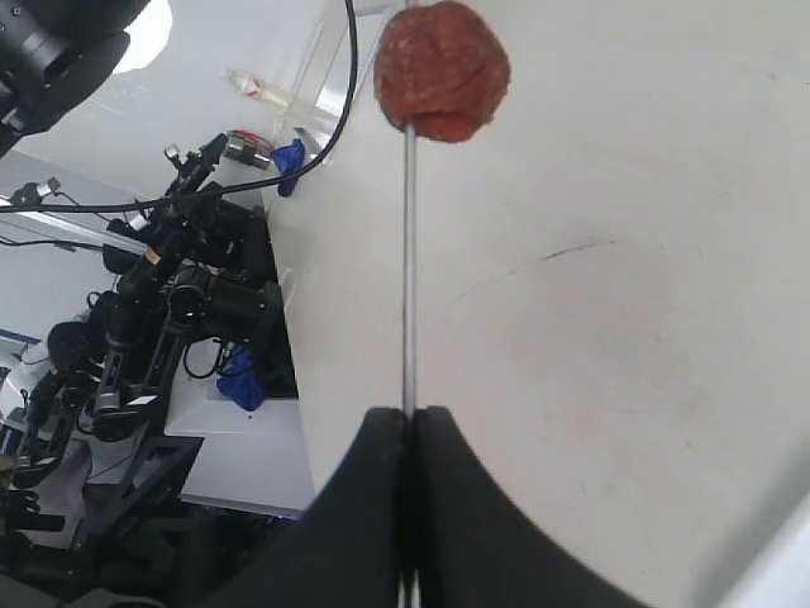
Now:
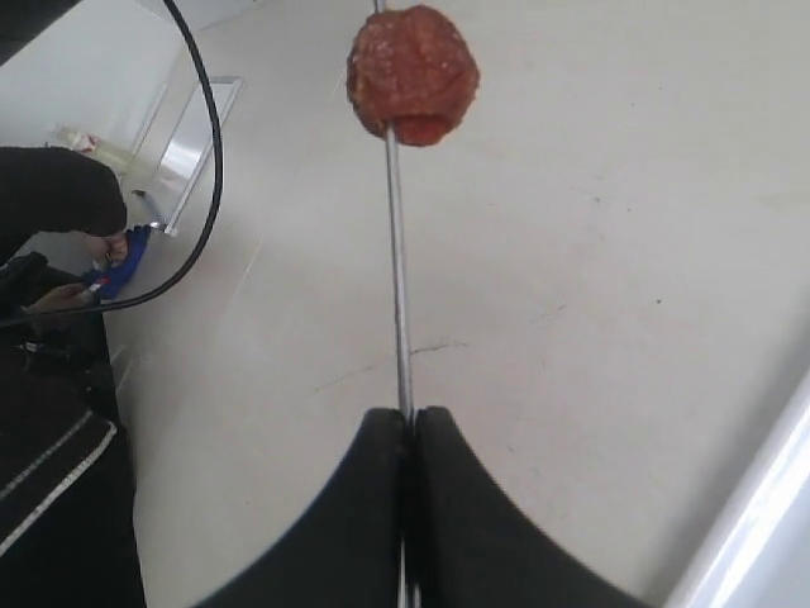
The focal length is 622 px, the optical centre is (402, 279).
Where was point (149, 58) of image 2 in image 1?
[306, 0]
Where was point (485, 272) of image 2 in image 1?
[638, 168]
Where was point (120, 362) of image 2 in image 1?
[287, 283]
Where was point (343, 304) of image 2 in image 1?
[488, 214]
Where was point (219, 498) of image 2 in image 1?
[373, 394]
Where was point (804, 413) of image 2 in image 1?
out of view
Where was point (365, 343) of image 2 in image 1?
[509, 249]
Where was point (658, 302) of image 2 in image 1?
out of view
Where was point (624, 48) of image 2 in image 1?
out of view
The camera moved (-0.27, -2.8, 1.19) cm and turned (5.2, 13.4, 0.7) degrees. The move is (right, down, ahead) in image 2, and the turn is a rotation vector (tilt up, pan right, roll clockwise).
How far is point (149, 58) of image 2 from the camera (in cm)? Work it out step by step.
Match in image 1: (306, 0)
Lens distortion: small
With the camera's turn undone = (306, 0) rotated by (-5.2, -13.4, -0.7) degrees = (152, 52)
Parallax in y = 52 - 58 = -6 px, too small to triangulate
Estimated depth: about 207.2 cm
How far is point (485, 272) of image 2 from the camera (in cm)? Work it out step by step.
Match in image 1: (638, 168)
Lens distortion: small
With the camera's turn undone = (638, 168) rotated by (-5.2, -13.4, -0.7) degrees = (480, 229)
Parallax in y = 229 - 272 = -43 px
Pixels from centre = 229 - 279 = -50 px
Depth = (focal length * move down - pixels from centre * move ahead) / parallax = (622 * (-2.8) - (-50) * 1.19) / (-43) = (-1741.6 - (-59.5)) / (-43) = -1682.1 / (-43) = 39.1 cm
